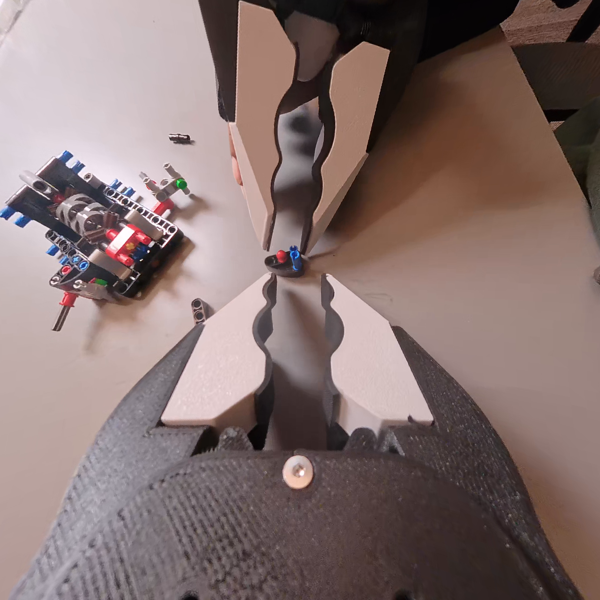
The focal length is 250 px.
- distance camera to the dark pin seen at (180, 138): 20.0 cm
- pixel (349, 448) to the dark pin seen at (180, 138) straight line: 24.1 cm
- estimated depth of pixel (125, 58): 24.3 cm
